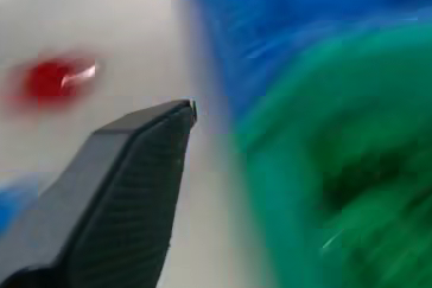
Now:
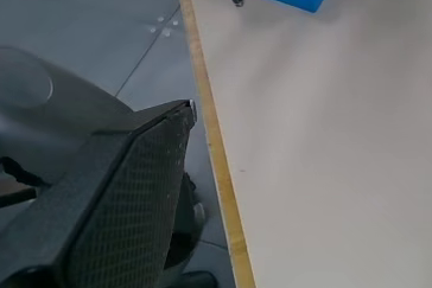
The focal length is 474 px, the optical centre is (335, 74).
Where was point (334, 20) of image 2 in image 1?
out of view
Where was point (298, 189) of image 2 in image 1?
out of view
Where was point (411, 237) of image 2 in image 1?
out of view
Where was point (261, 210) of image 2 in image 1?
out of view
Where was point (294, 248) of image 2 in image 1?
out of view
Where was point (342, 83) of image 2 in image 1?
out of view
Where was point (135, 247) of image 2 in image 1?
on the gripper
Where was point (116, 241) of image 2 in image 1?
on the gripper
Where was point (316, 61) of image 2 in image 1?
out of view
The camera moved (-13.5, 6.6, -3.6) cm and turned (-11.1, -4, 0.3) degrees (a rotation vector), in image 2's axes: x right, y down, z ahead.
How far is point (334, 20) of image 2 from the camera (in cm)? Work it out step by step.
Same point in image 1: out of view, so can't triangulate
Depth ≈ 24.2 cm
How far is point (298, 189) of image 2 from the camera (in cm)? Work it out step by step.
Same point in image 1: out of view, so can't triangulate
Depth ≈ 18.6 cm
